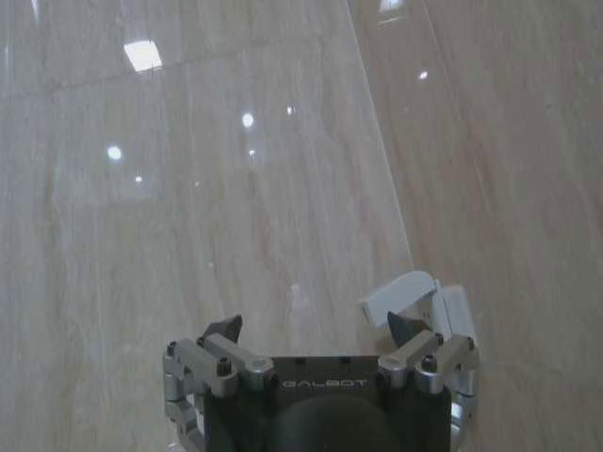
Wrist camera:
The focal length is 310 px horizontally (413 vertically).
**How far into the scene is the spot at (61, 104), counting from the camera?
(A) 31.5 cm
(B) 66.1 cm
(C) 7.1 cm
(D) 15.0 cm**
B

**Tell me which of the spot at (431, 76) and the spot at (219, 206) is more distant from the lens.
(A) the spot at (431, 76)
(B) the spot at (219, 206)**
B

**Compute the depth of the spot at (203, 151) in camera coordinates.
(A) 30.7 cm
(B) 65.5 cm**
B

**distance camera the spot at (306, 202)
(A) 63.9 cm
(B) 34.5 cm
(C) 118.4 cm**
A

